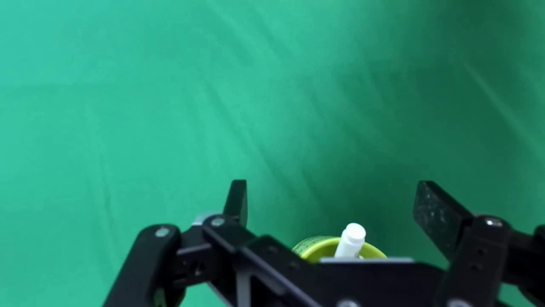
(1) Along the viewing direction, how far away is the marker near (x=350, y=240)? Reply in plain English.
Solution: About 0.198 m from the camera.
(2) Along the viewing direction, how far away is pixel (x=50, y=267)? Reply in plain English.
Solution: About 0.306 m from the camera.
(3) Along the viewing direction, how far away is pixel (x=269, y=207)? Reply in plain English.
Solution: About 0.320 m from the camera.
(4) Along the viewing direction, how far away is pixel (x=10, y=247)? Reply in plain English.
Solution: About 0.309 m from the camera.
